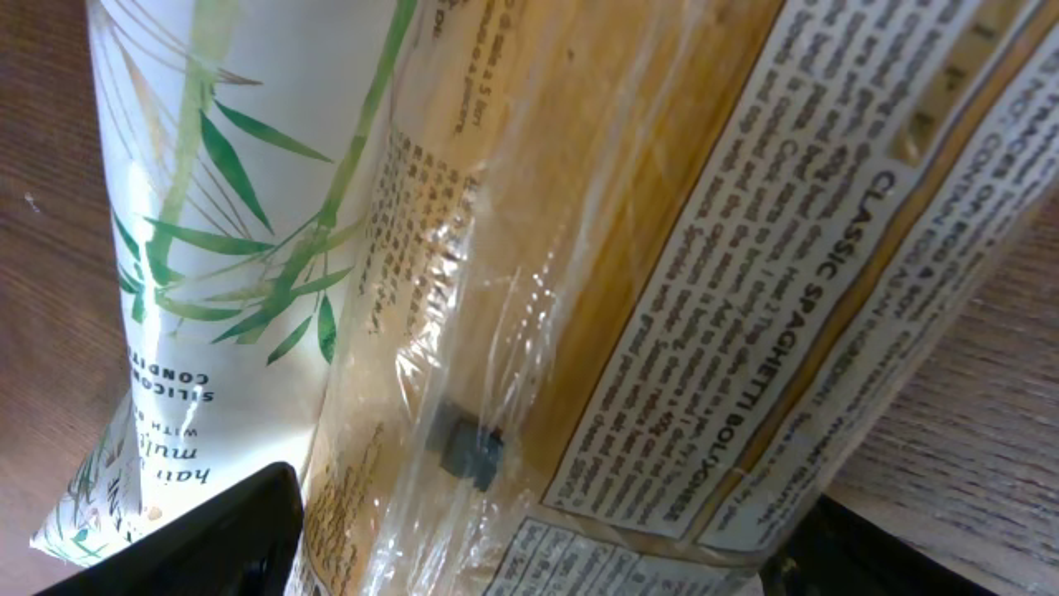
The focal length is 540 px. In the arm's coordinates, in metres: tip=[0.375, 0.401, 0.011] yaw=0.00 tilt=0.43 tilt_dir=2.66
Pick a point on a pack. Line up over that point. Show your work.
Pack: at (664, 249)
Going straight down, the gripper lands at: (523, 493)
Offset right in the picture ≈ 0.024 m
Offset up in the picture ≈ 0.048 m
Picture right, in the arm's axes = (cos(yaw), sin(yaw)) = (cos(0.00), sin(0.00)) = (1.000, 0.000)
Picture up, in the arm's axes = (-sin(yaw), cos(yaw)) = (0.000, 1.000)
Move = offset right * picture right + offset up * picture up = 0.024 * (1.000, 0.000) + 0.048 * (0.000, 1.000) = (0.024, 0.048) m
New position = tip + move = (0.375, 0.401) + (0.024, 0.048) = (0.399, 0.449) m
Length of the move = sqrt(0.024^2 + 0.048^2) = 0.054 m
Already lined up (within 0.02 m)? 0.054 >= 0.02, so no
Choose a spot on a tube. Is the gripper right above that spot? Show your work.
Tube: at (217, 216)
Going straight down, the gripper lands at: (523, 493)
Offset right in the picture ≈ -0.040 m
Offset up in the picture ≈ 0.049 m
Picture right, in the arm's axes = (cos(yaw), sin(yaw)) = (cos(0.00), sin(0.00)) = (1.000, 0.000)
Picture up, in the arm's axes = (-sin(yaw), cos(yaw)) = (0.000, 1.000)
Move = offset right * picture right + offset up * picture up = -0.040 * (1.000, 0.000) + 0.049 * (0.000, 1.000) = (-0.040, 0.049) m
New position = tip + move = (0.375, 0.401) + (-0.040, 0.049) = (0.335, 0.450) m
Length of the move = sqrt((-0.040)^2 + 0.049^2) = 0.063 m
Lined up (within 0.02 m)? 0.063 >= 0.02, so no
